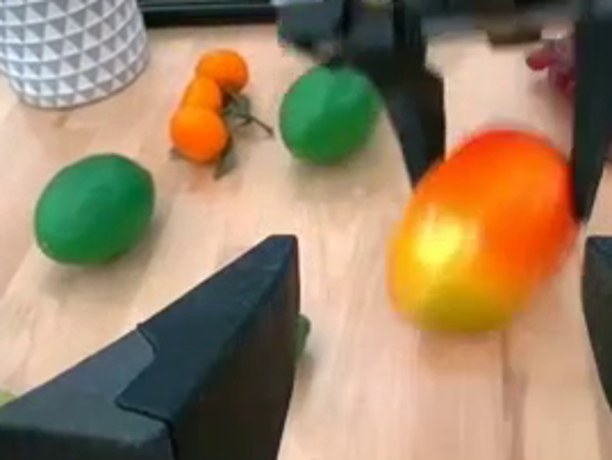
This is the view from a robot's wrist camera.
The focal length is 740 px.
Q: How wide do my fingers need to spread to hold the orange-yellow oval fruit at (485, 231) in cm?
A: 5.2
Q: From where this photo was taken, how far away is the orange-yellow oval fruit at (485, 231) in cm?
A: 24.7
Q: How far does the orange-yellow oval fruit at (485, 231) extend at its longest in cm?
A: 8.2
